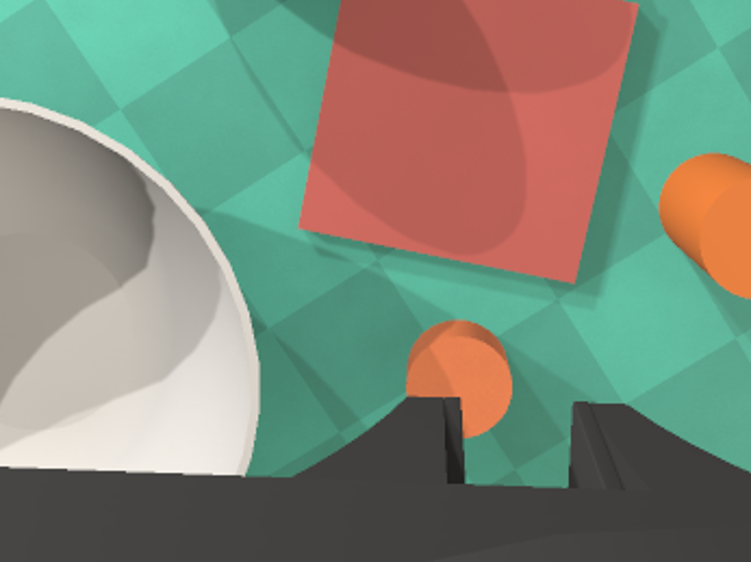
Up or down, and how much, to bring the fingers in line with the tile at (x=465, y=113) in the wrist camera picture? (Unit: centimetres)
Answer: 2 up
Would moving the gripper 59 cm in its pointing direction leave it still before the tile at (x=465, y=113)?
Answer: No.
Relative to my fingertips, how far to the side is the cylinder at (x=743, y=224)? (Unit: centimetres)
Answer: 9 to the right
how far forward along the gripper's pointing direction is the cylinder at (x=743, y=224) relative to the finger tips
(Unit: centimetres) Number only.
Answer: 22
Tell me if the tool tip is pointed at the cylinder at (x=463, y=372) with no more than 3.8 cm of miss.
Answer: No.
